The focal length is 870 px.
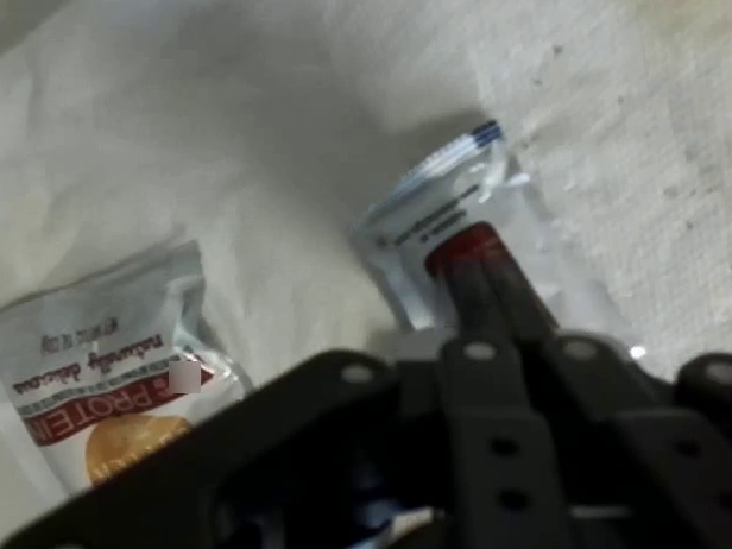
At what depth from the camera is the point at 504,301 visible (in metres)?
0.149

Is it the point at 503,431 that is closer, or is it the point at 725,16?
the point at 503,431

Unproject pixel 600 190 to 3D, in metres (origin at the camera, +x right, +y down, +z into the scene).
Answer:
(0.046, -0.017, 0.176)

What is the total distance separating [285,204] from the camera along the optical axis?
0.185 meters

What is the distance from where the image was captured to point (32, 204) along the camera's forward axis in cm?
19.4

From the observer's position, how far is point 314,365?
12.2cm

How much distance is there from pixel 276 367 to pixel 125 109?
2.63 inches

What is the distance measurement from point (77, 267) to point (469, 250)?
0.303ft

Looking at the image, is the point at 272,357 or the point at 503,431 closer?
the point at 503,431

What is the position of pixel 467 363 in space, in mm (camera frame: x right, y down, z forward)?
(14, 13, 126)

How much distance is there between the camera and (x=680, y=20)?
0.161 metres

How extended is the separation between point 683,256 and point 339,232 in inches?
2.75

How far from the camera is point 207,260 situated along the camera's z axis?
0.632ft

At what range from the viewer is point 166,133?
0.183m

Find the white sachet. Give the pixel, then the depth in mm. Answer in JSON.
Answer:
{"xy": [423, 214], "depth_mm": 176}

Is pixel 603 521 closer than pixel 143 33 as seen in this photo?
Yes

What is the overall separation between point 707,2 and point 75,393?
0.512 feet

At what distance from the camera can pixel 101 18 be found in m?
0.172

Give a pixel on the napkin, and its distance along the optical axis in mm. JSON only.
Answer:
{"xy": [241, 89], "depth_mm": 177}
